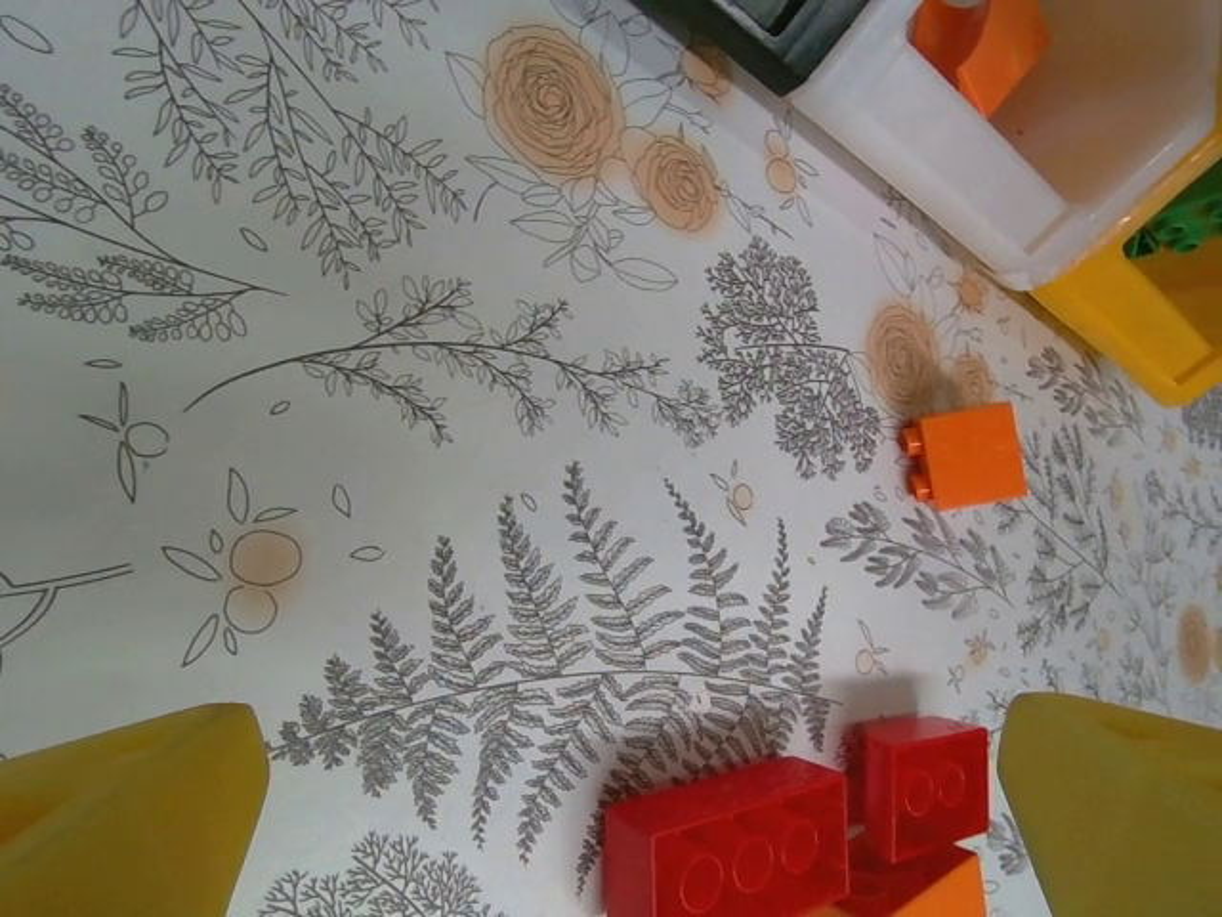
Tell me if the orange lego near (965, 455) would slide into a 2.4 cm opening without touching the sides. Return a boolean.
False
I need to know which of the orange lego near (965, 455) and the long red lego near (726, 860) is farther from the camera.
orange lego
